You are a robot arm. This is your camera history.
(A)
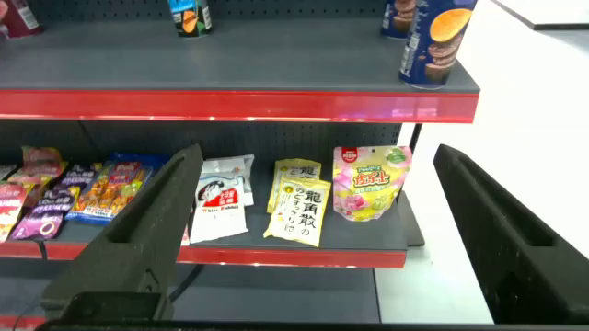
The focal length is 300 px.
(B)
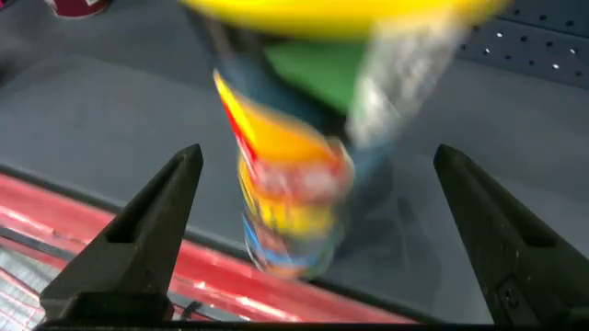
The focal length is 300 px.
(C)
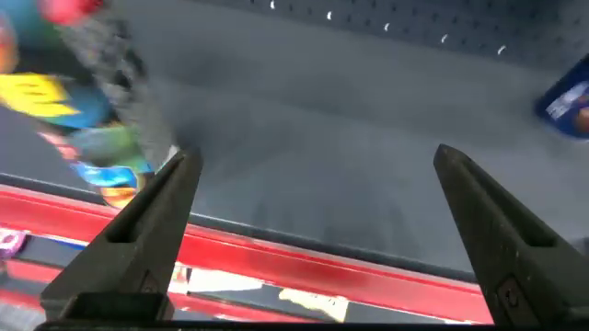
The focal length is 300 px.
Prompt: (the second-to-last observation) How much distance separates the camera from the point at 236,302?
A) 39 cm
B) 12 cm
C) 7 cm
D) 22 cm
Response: D

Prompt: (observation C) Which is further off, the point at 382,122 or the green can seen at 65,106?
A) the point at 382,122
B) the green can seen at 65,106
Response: A

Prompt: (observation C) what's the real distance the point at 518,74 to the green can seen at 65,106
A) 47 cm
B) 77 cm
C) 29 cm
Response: A

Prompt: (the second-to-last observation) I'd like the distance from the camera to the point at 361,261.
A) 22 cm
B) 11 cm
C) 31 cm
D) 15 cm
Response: A

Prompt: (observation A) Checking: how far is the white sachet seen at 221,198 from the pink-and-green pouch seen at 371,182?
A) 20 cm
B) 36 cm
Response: B

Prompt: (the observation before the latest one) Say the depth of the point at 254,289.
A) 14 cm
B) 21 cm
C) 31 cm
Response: B

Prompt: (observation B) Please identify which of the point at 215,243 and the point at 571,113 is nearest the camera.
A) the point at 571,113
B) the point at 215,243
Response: B

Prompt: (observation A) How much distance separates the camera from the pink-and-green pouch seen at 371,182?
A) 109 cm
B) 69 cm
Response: B

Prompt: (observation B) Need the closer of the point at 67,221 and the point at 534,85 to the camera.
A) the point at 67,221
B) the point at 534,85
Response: A

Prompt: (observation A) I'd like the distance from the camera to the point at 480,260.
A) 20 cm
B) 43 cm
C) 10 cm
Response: C

